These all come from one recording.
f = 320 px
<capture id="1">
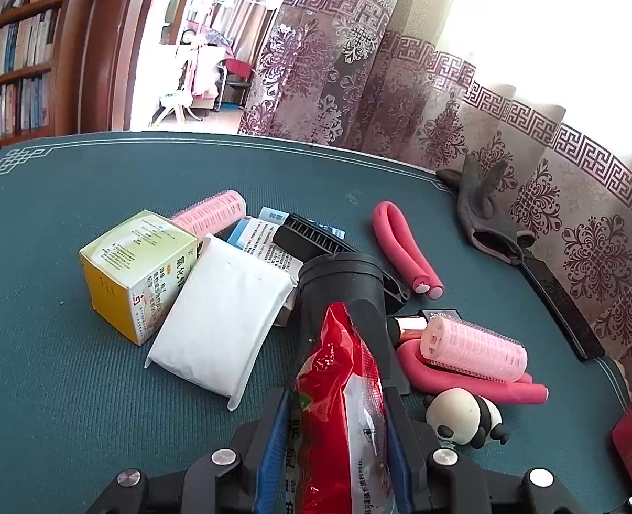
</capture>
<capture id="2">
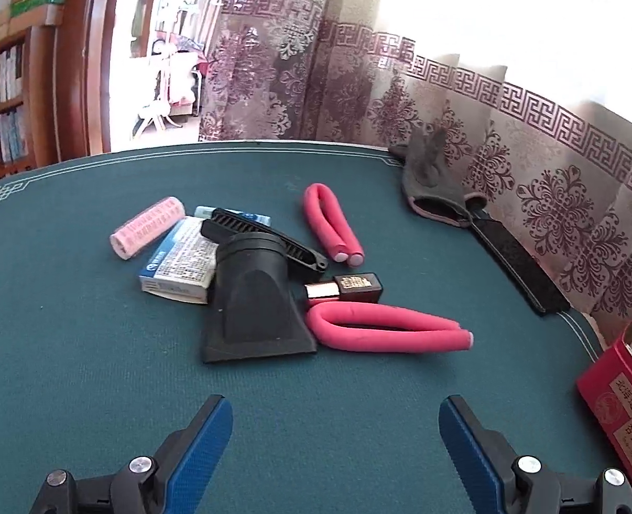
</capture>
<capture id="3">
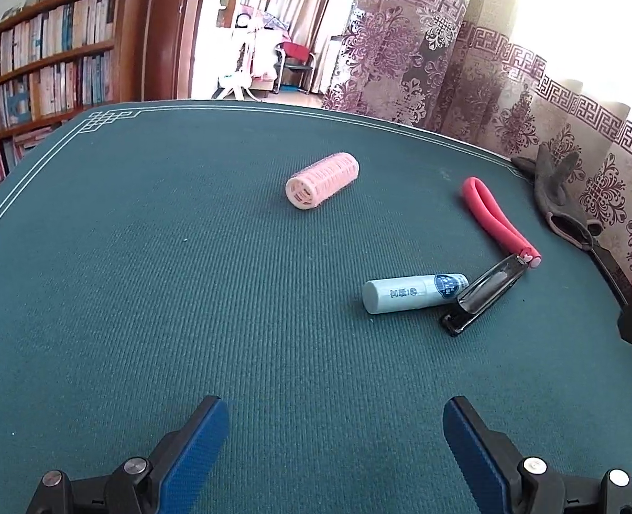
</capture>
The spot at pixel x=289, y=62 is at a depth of 367.6 centimeters.
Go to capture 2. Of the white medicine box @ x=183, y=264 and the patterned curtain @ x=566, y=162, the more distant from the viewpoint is the patterned curtain.
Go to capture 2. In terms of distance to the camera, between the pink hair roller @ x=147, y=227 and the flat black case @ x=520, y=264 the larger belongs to the flat black case.
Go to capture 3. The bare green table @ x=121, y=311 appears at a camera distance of 14.7 centimeters.
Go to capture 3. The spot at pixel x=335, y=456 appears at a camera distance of 11.4 centimeters.
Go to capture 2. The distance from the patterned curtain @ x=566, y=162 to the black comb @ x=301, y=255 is 39.3 centimeters.
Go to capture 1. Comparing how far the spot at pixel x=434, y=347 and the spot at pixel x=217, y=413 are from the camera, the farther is the spot at pixel x=434, y=347.
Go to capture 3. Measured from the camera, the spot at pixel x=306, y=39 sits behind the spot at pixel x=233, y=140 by 336.8 centimeters.
